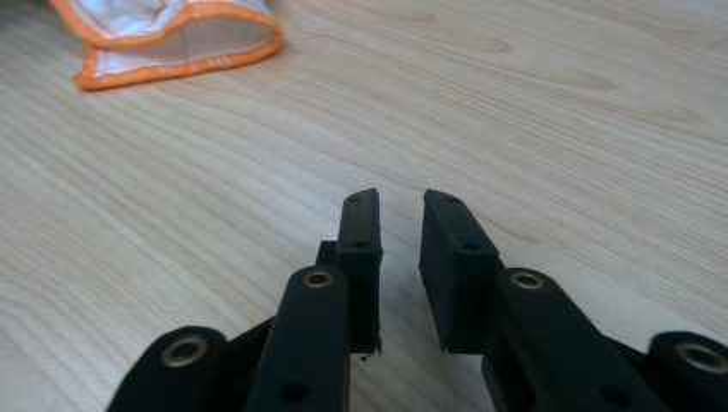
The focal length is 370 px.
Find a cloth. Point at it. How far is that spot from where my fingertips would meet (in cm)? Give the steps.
Where the fingertips would meet: pixel (392, 234), depth ≈ 11.2 cm
Cloth: pixel (153, 38), depth ≈ 16.5 cm
Ahead = object depth - fingertip depth = 16.5 - 11.2 = 5.3 cm
Right of the fingertips ≈ -10.2 cm
Down from the fingertips ≈ -8.3 cm
Distance = sqrt(ahead^2 + right^2 + down^2) = sqrt(5.3^2 + (-10.2)^2 + (-8.3)^2) = 14.2 cm
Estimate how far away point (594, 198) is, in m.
0.137
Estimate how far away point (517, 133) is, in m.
0.153
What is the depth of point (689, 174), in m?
0.143
